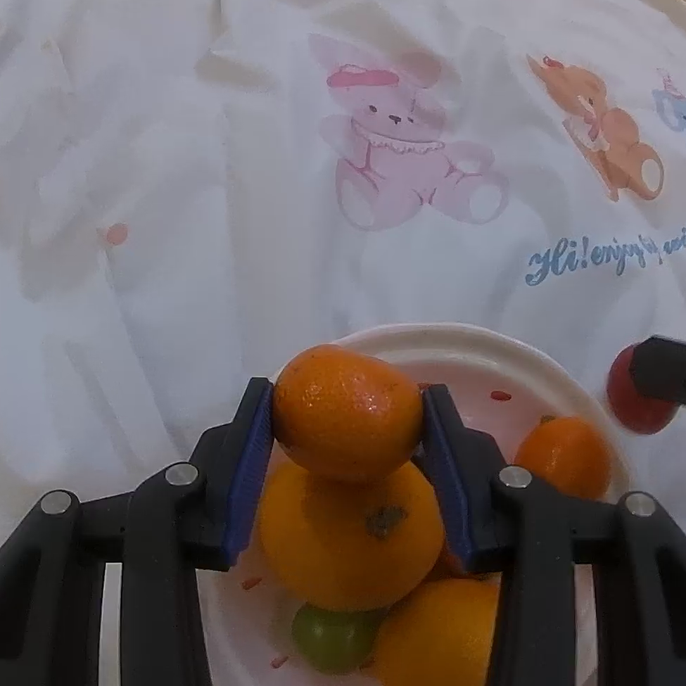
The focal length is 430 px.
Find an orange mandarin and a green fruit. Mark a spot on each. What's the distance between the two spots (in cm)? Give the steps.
Orange mandarin: at (347, 409), depth ~ 10.0 cm
Green fruit: at (333, 634), depth ~ 11.6 cm
Difference across the image ~ 9.3 cm
Depth difference = 11.6 - 10.0 = 1.6 cm
Straight-line distance = sqrt(difference across the image**2 + depth difference**2) = sqrt(9.3**2 + 1.6**2) = 9.4 cm
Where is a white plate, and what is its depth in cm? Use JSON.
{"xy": [478, 347], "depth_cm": 17.7}
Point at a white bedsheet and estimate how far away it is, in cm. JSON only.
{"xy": [132, 148], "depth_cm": 19.2}
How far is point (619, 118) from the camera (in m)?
0.275
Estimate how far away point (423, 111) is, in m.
0.248
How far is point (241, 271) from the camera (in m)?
0.179
